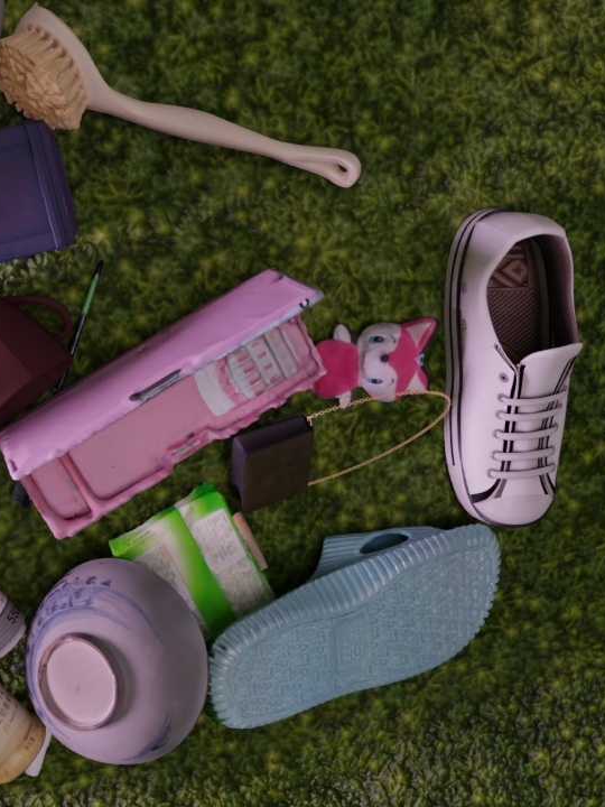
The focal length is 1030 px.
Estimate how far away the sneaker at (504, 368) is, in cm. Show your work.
Edge pixels: (512, 210), (512, 527)
Physical size parallel to the image plane ≈ 23.5 cm
Size in pixels = 527 - 210 = 317 px
Distance from the camera = focal length · physical size / size in pixels = 1030 · 23.5 / 317 = 76.4 cm
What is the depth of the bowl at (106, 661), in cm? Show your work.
Edge pixels: (114, 558), (114, 764)
Physical size parallel to the image plane ≈ 14.4 cm
Size in pixels = 764 - 558 = 206 px
Distance from the camera = focal length · physical size / size in pixels = 1030 · 14.4 / 206 = 72.0 cm
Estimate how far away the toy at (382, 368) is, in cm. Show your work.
Edge pixels: (313, 386), (427, 377)
Physical size parallel to the image plane ≈ 8.5 cm
Size in pixels = √((427 - 313)² + (386 - 377)²) = 114 px
Distance from the camera = focal length · physical size / size in pixels = 1030 · 8.5 / 114 = 76.8 cm
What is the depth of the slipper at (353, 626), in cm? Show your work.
Edge pixels: (209, 659), (499, 566)
Physical size parallel to the image plane ≈ 23.2 cm
Size in pixels = √((499 - 209)² + (659 - 566)²) = 305 px
Distance from the camera = focal length · physical size / size in pixels = 1030 · 23.2 / 305 = 78.3 cm
